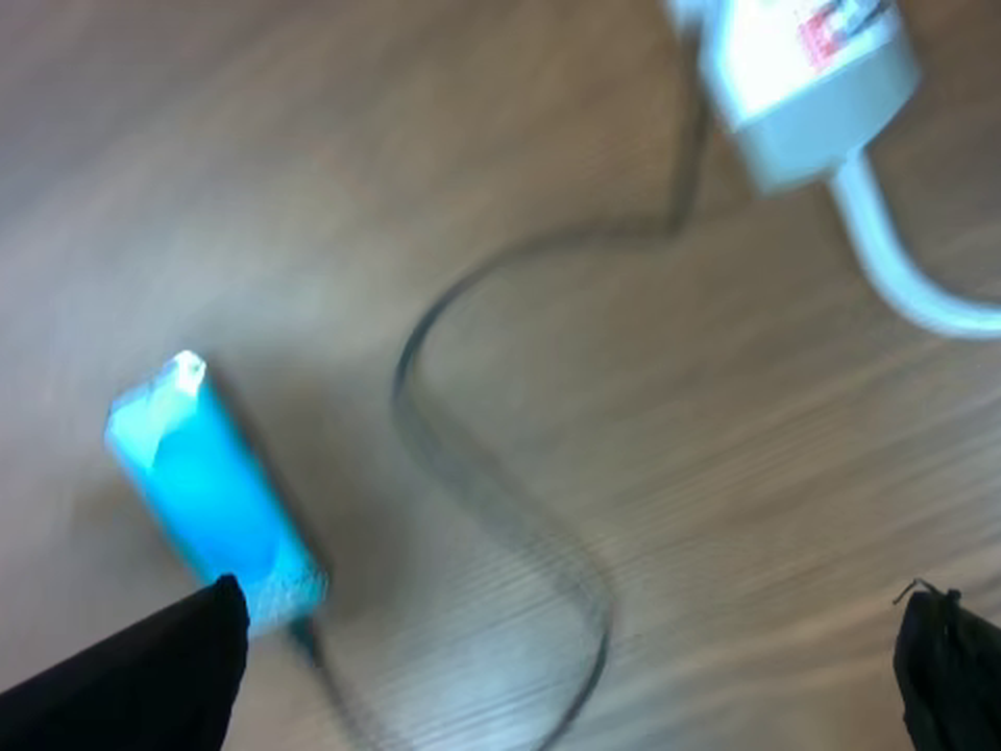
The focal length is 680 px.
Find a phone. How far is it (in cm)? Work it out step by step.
Pixel: (178, 445)
Edge pixels: (145, 385), (283, 623)
Apparent span = sqrt((283 - 145)^2 + (623 - 385)^2) = 275 px
True span: about 15.2 cm
Distance = focal length * true span / apparent span = 680 * 15.2 / 275 = 37.6 cm
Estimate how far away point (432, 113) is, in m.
0.315
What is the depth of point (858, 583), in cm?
33.6
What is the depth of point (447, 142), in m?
0.317
